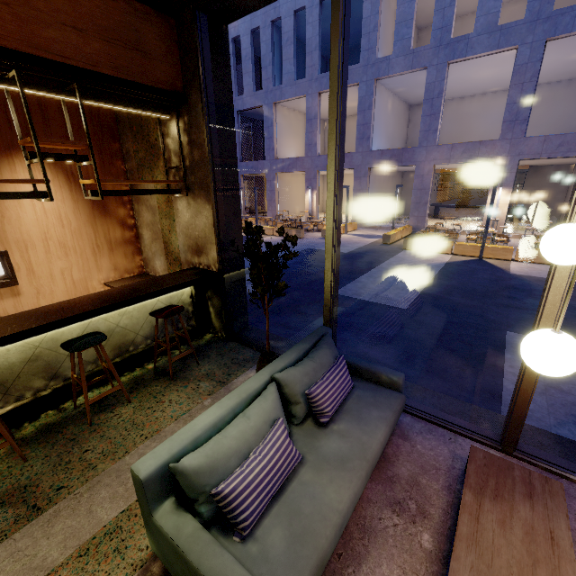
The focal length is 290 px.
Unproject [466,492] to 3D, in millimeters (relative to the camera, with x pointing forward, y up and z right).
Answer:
(2133, -1516, 1323)

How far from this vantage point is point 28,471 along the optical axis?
271cm

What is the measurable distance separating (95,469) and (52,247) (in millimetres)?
3803

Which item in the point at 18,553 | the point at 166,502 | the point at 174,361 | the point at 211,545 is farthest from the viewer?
the point at 174,361

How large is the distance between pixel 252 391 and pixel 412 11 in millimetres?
21787

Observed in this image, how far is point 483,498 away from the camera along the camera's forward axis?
209cm

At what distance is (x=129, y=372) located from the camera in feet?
13.6

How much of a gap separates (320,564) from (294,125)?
91.1 ft

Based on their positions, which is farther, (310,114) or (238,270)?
(310,114)

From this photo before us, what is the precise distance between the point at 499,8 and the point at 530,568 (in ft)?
68.7

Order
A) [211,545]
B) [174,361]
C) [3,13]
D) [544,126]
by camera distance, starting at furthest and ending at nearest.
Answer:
[544,126] > [174,361] > [3,13] > [211,545]

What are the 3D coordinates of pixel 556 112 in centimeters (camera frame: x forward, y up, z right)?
(1889, 1148, 1762)

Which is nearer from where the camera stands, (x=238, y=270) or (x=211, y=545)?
(x=211, y=545)

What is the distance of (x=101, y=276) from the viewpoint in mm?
5477

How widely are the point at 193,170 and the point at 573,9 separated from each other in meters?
18.9

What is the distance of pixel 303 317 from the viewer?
6.72 metres

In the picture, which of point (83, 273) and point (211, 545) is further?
point (83, 273)

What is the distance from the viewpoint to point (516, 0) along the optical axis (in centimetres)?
1859

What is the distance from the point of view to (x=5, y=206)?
4.27 m

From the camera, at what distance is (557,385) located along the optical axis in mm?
4316

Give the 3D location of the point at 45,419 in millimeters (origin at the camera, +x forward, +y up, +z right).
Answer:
(3312, -1517, -2790)

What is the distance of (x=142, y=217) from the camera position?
18.3 ft

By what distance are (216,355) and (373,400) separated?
259 cm
